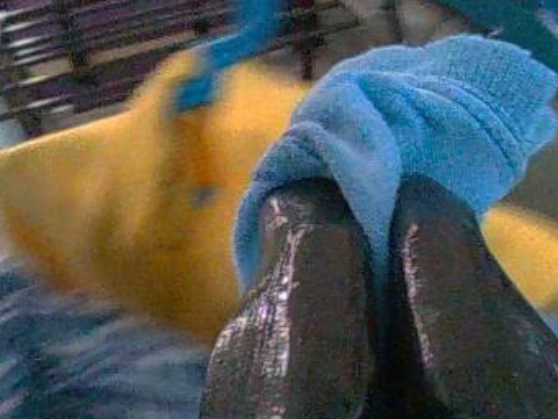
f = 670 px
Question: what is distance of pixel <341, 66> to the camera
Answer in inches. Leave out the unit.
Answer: 4.4

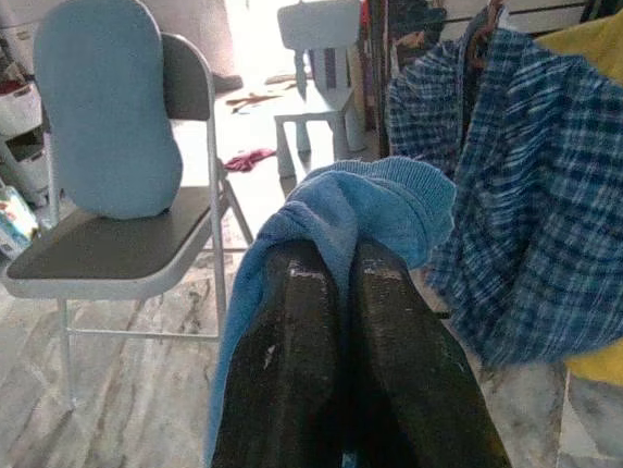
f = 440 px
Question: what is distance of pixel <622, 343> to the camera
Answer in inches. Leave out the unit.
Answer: 17.5

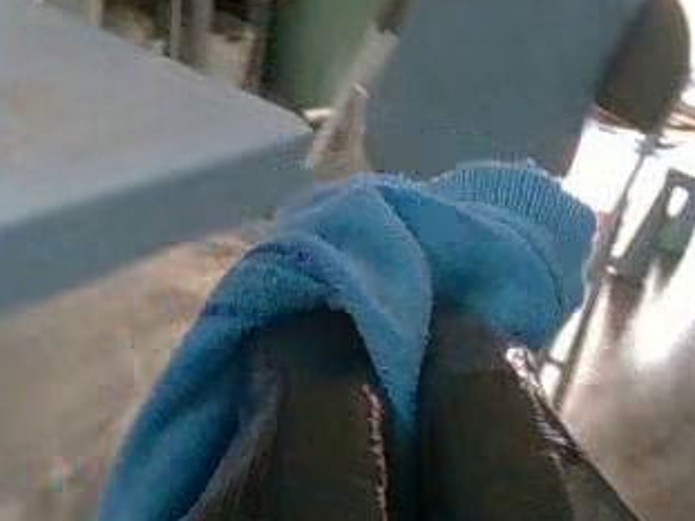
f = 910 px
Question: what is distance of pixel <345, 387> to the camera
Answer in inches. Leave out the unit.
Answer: 2.8

